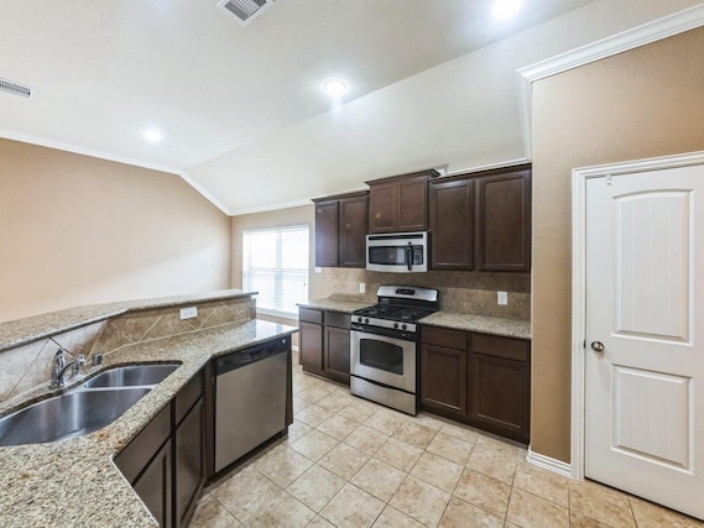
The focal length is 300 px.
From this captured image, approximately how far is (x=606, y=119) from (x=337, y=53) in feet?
6.31

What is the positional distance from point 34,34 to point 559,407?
178 inches

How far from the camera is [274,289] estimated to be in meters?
5.41

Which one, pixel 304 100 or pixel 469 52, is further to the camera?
pixel 304 100

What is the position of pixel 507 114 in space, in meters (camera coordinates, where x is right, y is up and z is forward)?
(1.39, 1.33, 2.62)

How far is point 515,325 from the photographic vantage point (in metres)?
2.74

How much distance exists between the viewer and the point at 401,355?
3.03 metres

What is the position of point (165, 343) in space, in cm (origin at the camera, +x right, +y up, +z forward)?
(-136, -58, 219)

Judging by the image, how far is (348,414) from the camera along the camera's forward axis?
2.99 m

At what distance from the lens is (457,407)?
2753 millimetres

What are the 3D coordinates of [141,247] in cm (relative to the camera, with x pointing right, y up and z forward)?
(-329, 25, 470)

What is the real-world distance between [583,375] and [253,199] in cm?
509

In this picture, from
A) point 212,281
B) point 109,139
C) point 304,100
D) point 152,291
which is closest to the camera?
point 304,100

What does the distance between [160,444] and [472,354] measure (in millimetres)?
2349

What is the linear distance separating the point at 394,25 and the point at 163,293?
502 cm

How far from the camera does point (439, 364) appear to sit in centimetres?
285

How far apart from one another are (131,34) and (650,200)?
358cm

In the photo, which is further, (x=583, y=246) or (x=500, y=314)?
(x=500, y=314)

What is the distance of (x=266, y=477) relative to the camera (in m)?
2.14

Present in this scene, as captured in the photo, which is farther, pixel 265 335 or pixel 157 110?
pixel 157 110

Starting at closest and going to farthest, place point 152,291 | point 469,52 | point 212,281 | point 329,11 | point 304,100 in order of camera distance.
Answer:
point 329,11
point 469,52
point 304,100
point 152,291
point 212,281

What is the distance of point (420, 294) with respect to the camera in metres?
3.53

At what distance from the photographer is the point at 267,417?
7.87 ft
